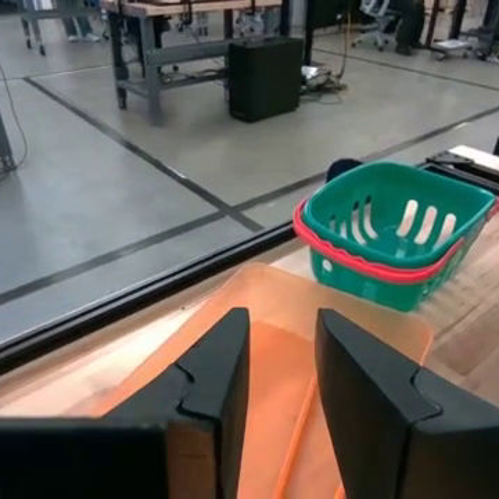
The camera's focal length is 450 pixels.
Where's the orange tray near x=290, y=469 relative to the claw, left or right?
right
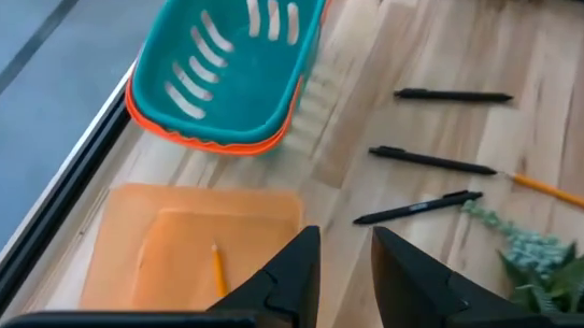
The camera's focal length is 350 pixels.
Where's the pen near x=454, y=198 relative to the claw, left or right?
right
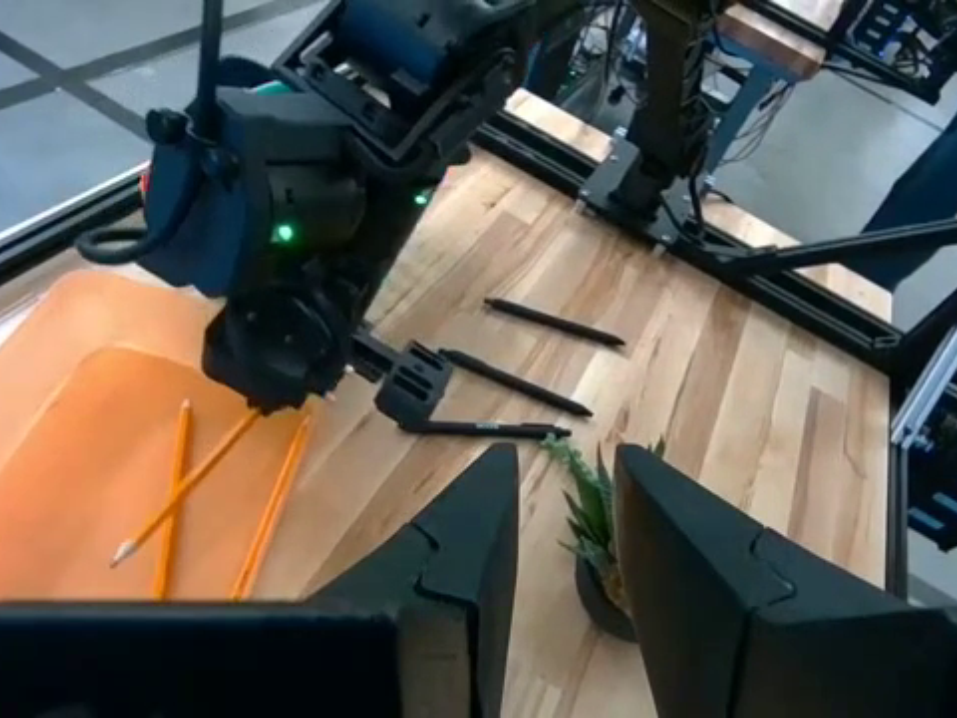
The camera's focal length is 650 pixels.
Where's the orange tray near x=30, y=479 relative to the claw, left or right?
left
